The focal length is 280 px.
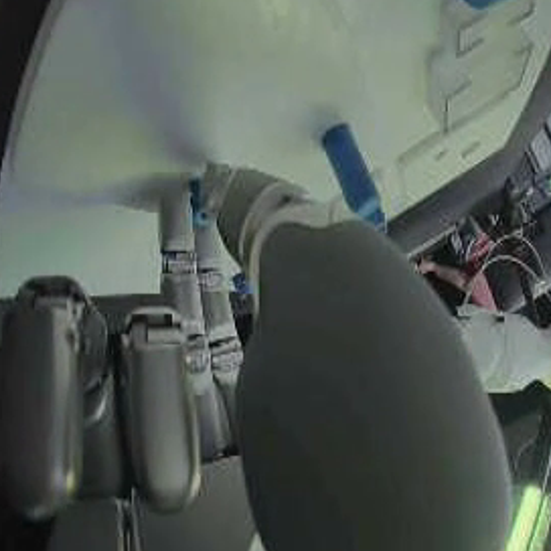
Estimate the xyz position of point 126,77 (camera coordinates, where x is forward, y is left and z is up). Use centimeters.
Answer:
(7.0, 4.7, 5.1)

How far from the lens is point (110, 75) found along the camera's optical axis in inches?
2.64

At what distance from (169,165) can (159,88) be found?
0.115 feet

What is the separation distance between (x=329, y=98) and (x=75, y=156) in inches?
4.41

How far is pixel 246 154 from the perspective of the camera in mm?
130

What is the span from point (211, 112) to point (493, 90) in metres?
0.181

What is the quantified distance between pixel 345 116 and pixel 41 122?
138 mm

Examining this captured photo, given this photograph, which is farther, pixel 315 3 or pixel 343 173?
pixel 343 173

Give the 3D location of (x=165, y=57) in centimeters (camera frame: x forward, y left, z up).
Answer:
(7.2, 3.4, 5.6)

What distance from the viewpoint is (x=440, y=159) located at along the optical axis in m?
0.226

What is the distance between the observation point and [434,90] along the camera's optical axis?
133 mm

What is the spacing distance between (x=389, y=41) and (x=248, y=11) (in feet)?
0.238

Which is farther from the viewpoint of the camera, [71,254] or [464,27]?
[71,254]

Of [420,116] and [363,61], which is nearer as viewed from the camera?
[363,61]

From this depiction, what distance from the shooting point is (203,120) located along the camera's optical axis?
10.1 cm

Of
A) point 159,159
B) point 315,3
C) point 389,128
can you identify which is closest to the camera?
point 315,3

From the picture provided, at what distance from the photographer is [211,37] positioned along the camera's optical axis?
0.073 metres

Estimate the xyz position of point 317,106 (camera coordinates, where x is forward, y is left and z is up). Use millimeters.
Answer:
(122, -20, 66)

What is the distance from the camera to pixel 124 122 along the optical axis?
3.27 inches

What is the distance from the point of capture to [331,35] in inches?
3.62

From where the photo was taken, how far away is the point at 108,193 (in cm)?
10.7

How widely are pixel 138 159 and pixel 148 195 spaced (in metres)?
0.023

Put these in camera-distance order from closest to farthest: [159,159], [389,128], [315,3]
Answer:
1. [315,3]
2. [159,159]
3. [389,128]
